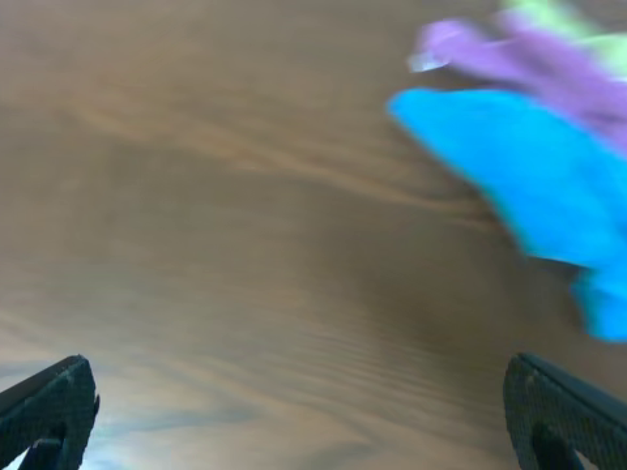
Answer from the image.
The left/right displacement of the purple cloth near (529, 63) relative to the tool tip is 0.207 meters right.
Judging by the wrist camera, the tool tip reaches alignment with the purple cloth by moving up.
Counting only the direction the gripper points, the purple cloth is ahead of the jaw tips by 0.329 meters.
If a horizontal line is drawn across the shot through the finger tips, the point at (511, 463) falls below it.
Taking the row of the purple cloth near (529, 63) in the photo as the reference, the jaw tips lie below it.
